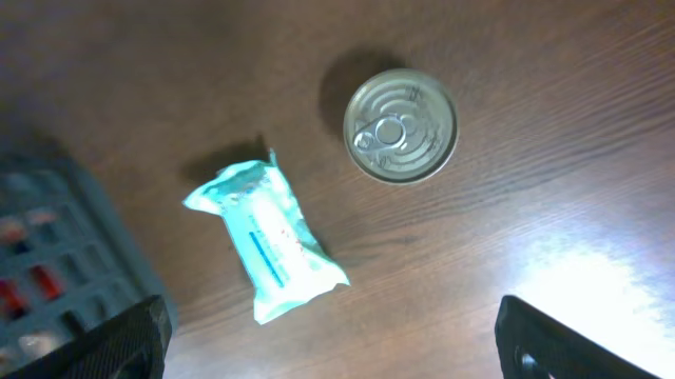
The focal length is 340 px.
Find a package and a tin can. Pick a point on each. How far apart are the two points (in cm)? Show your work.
Package: pixel (247, 195), depth ≈ 25.0 cm
Tin can: pixel (399, 115), depth ≈ 22.7 cm
Offset in the image plane ≈ 11.9 cm
Depth offset = 25.0 − 22.7 = 2.3 cm
Distance = √(offset in the image plane² + depth offset²) = √(11.9² + 2.3²) = 12.1 cm
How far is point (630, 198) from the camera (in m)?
0.24
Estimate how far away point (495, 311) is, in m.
0.28
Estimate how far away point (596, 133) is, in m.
0.24
